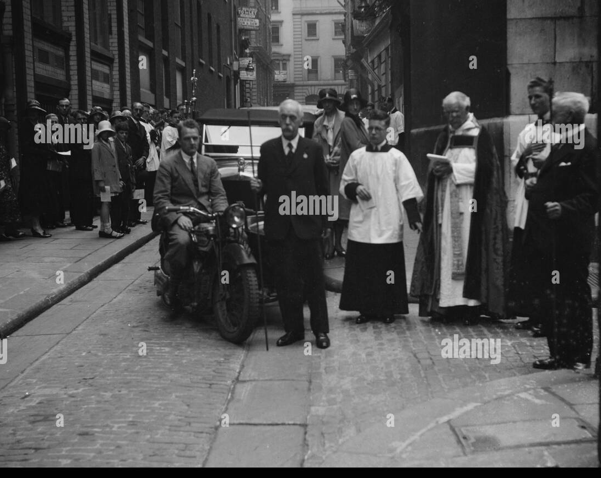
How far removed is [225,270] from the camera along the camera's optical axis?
6556mm

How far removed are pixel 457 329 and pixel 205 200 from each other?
2533 millimetres

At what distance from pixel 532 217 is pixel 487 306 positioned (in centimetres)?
142

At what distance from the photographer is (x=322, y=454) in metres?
4.10

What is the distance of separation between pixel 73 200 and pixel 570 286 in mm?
9364

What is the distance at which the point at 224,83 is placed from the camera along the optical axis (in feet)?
127

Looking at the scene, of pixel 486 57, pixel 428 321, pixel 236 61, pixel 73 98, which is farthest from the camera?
pixel 236 61

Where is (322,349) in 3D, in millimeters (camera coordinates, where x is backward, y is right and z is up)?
(-6272, 173, -871)

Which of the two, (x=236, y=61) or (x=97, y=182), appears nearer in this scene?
(x=97, y=182)

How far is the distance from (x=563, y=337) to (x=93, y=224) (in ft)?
32.5

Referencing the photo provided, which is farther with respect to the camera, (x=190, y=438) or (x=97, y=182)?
(x=97, y=182)

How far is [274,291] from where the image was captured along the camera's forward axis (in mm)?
7210

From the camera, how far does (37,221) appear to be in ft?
40.1

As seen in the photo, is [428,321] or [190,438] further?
[428,321]

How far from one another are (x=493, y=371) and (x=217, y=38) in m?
33.5

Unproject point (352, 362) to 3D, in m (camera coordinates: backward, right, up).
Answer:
(-5.88, 0.39, -0.91)

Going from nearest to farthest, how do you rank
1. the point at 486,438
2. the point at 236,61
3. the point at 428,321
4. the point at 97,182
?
the point at 486,438 → the point at 428,321 → the point at 97,182 → the point at 236,61

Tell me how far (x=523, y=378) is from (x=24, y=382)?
10.9 ft

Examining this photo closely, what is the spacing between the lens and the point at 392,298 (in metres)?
7.04

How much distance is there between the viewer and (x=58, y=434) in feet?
14.4

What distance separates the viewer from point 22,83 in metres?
12.9

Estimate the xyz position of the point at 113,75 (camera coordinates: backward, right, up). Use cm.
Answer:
(-1928, -452, 394)

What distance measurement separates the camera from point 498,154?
30.5ft
